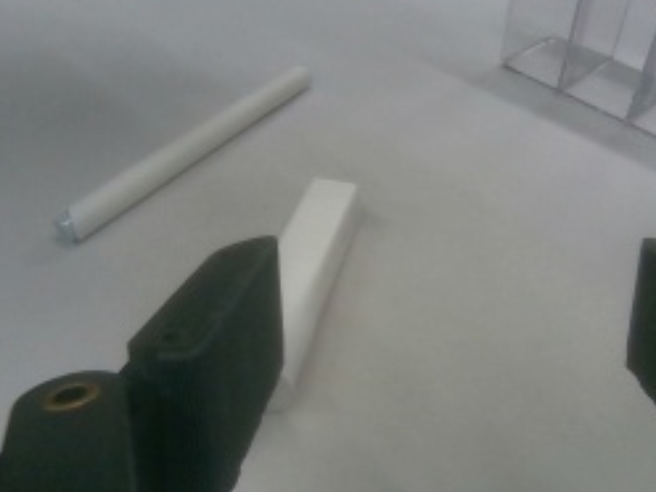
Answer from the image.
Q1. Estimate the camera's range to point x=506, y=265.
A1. Approx. 214 millimetres.

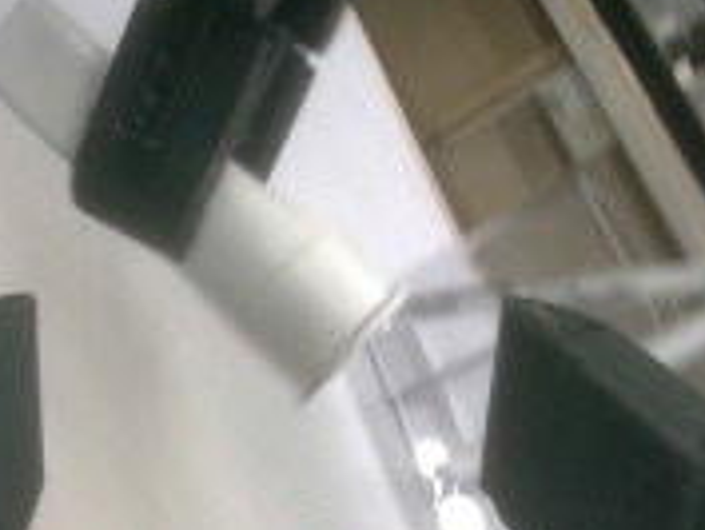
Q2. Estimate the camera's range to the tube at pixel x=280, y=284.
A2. Approx. 145 millimetres.

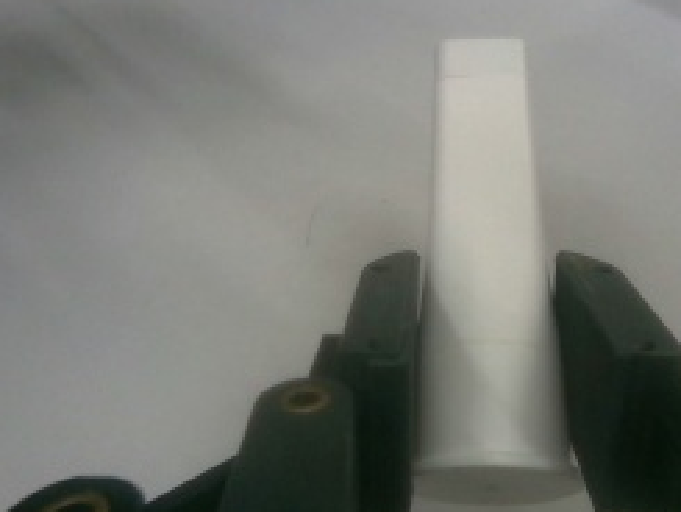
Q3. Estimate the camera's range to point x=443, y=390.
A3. Approx. 72 millimetres.

